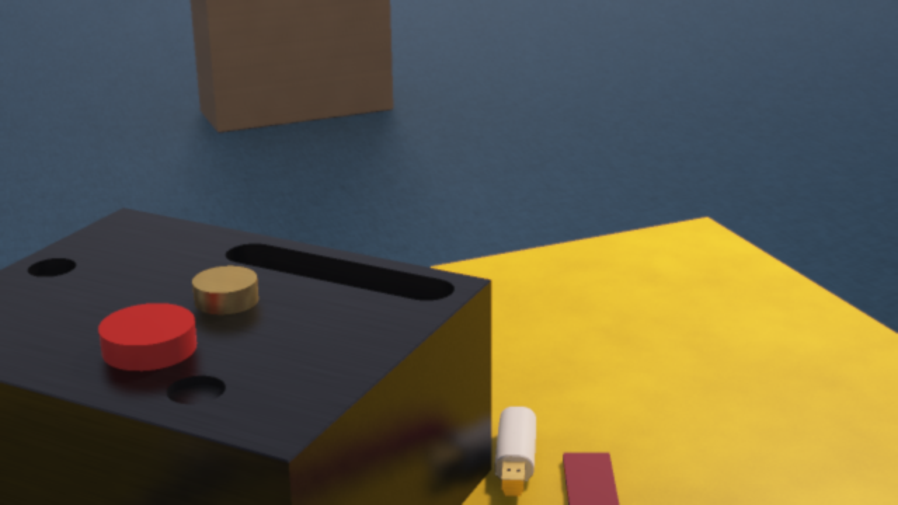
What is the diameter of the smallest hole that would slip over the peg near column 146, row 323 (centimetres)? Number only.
2.9
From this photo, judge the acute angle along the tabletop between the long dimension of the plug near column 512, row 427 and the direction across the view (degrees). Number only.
85
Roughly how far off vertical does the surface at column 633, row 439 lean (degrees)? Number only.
90
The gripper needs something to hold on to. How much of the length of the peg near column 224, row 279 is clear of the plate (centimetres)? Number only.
0.8
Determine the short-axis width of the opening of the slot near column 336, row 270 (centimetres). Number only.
1.9
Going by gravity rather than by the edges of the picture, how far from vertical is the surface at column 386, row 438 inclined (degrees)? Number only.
0
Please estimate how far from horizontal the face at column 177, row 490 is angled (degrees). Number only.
90
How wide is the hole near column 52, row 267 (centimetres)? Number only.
1.7
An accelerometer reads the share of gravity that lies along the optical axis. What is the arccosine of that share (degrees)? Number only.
67
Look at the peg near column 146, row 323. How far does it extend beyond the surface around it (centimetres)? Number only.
0.9
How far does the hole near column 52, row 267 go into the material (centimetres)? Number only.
0.5
